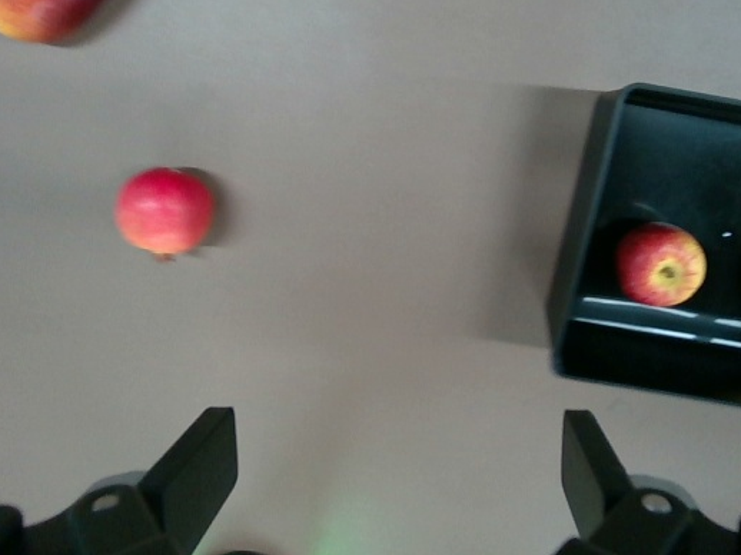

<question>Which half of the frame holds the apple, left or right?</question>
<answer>right</answer>
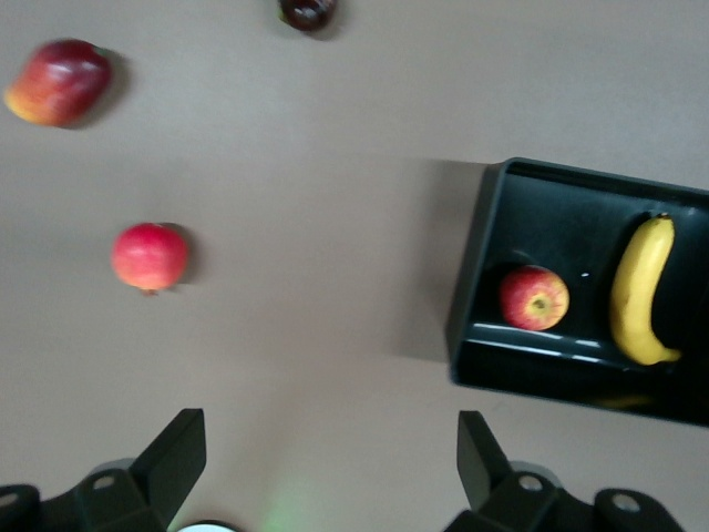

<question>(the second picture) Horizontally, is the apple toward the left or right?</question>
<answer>right</answer>
